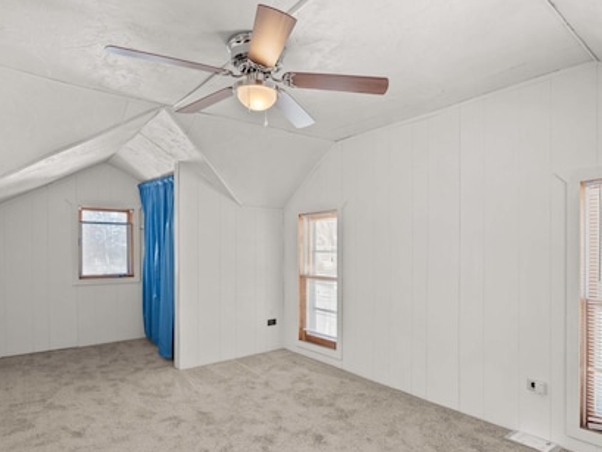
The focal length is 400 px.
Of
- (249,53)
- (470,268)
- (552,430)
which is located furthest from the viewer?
(470,268)

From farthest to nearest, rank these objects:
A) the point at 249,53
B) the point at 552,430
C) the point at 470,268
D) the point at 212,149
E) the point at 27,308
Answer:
1. the point at 27,308
2. the point at 212,149
3. the point at 470,268
4. the point at 552,430
5. the point at 249,53

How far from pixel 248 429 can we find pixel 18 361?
355 centimetres

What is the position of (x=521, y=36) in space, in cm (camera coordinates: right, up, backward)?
(123, 105, -223)

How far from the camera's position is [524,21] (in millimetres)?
2074

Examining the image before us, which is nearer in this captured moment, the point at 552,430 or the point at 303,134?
the point at 552,430

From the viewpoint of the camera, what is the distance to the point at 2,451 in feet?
9.09

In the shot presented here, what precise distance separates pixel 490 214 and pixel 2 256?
18.4ft

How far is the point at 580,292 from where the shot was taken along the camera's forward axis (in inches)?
98.6

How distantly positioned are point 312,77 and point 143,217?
472 centimetres

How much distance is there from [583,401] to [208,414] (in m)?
2.79

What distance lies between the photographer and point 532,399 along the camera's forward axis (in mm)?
2708

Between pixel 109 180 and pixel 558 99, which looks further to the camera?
pixel 109 180

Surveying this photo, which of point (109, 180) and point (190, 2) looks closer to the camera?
point (190, 2)

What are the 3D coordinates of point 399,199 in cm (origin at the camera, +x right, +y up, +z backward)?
(95, 24, -379)

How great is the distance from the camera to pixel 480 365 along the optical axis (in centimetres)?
304

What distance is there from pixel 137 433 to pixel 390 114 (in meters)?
3.28

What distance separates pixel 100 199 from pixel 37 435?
3.55 meters

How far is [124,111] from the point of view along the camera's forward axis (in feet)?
11.4

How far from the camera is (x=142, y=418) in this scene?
10.7 feet

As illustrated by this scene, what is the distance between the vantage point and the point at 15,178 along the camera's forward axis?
382cm

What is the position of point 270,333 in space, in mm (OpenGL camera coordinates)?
(-382, -1409, -5194)

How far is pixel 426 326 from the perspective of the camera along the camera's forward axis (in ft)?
11.4
